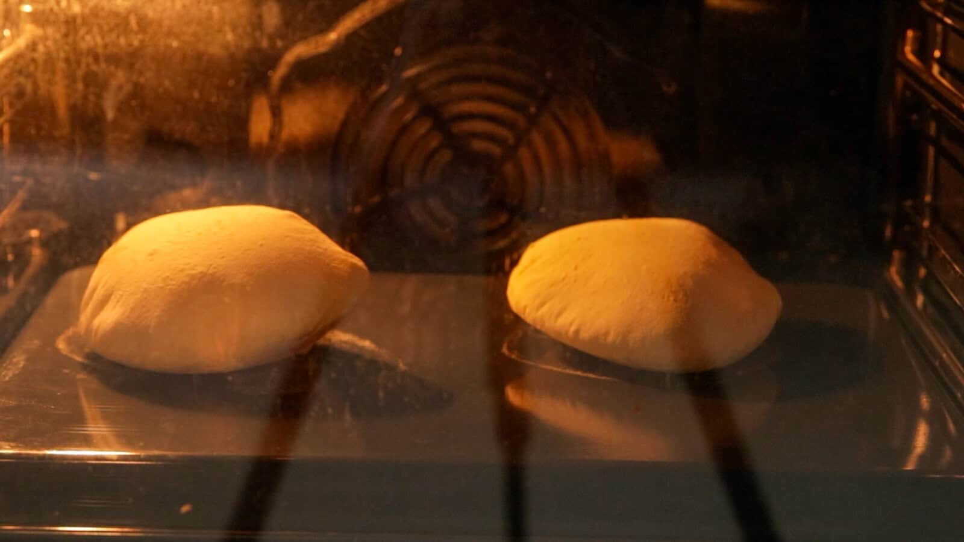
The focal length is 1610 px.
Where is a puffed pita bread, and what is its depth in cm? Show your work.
Location: (216, 289)
Endpoints: (80, 309), (366, 269)
Apparent size = √((366 - 80)² + (309 - 269)²) = 289 px
Real size ≈ 15.7 cm
Depth = focal length · real size / apparent size = 1610 · 15.7 / 289 = 87.5 cm
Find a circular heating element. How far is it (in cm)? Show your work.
Location: (470, 152)
Endpoints: (332, 171), (605, 137)
Apparent size = √((605 - 332)² + (171 - 137)²) = 275 px
Real size ≈ 17.1 cm
Depth = focal length · real size / apparent size = 1610 · 17.1 / 275 = 100.1 cm
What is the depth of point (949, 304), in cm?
97.8
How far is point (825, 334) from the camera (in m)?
0.95
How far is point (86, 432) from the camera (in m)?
0.82
